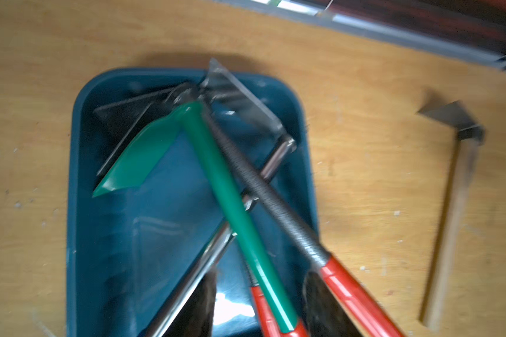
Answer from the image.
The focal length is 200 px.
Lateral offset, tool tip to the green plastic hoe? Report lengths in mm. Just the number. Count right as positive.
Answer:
-115
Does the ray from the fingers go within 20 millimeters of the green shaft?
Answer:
Nope.
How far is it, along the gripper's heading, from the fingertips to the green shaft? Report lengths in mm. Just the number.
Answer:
117
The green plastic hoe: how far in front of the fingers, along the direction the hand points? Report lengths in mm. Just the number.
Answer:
139
